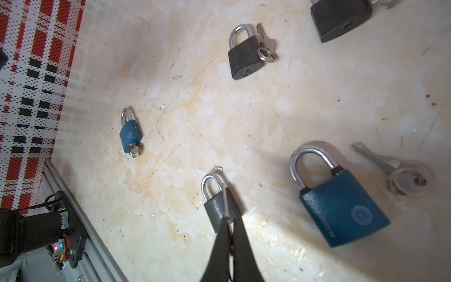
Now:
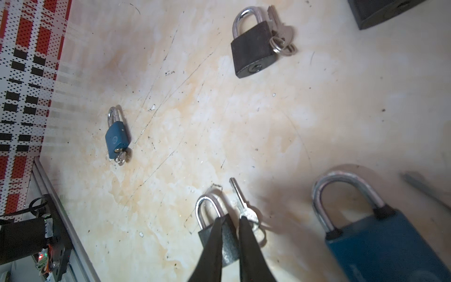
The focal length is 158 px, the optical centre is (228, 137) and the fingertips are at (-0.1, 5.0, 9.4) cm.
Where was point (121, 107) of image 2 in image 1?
[133, 108]
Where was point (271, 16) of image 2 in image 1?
[259, 31]
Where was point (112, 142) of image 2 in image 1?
[127, 138]
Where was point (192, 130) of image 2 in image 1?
[197, 123]
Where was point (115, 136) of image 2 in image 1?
[130, 132]
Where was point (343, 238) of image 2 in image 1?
[310, 192]
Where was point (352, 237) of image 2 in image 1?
[316, 189]
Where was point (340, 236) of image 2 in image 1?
[308, 191]
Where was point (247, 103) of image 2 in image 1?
[242, 100]
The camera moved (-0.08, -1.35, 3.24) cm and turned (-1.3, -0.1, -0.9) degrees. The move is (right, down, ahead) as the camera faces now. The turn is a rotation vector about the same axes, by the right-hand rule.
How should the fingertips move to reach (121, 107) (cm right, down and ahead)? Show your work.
In image 1: (133, 108)
Lens distortion: small
Without the rotation = (133, 108) rotated by (1.3, 0.1, 0.9) degrees = (133, 103)
Parallax in x = 133 - 121 = 12 px
Pixels from centre = 133 - 228 = -95 px
Depth = (focal length * move right - pixels from centre * move ahead) / parallax = (158 * (-0.08) - (-95) * 3.24) / 12 = (-12.64 - (-307.8)) / 12 = 295.16 / 12 = 24.6 cm
Right of the camera: about -16.6 cm
Down from the camera: about -4.3 cm
From the fingertips = (right, down, depth) - fingertips = (-16.6, -4.3, 24.6) - (-0.1, 5.0, 9.4) = (-16.5, -9.3, 15.2) cm
If I closed now, would that point be between the fingertips? no
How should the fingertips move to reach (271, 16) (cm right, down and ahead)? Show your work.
In image 1: (259, 31)
Lens distortion: small
Without the rotation = (259, 31) rotated by (1.3, 0.1, 0.9) degrees = (261, 26)
Parallax in x = 261 - 271 = -10 px
Pixels from centre = 261 - 228 = 33 px
Depth = (focal length * move right - pixels from centre * move ahead) / parallax = (158 * (-0.08) - 33 * 3.24) / (-10) = (-12.64 - 106.92) / (-10) = -119.56 / (-10) = 12.0 cm
Right of the camera: about 3.3 cm
Down from the camera: about -8.6 cm
From the fingertips = (right, down, depth) - fingertips = (3.3, -8.6, 12.0) - (-0.1, 5.0, 9.4) = (3.4, -13.6, 2.6) cm
If I closed now, would that point be between the fingertips? no
